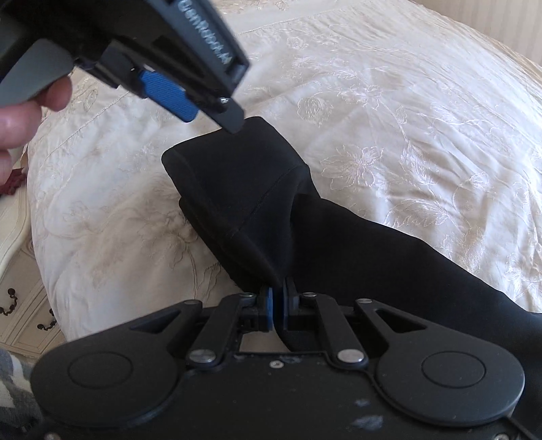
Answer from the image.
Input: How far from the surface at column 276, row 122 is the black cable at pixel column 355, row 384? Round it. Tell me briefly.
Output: I can't spot any black cable.
Input: Find the cream embroidered bedspread and give the pixel.
Output: column 406, row 118
Input: Could you check if the surface at column 469, row 146 is closer to the camera than 70 centimeters? Yes or no?
Output: Yes.
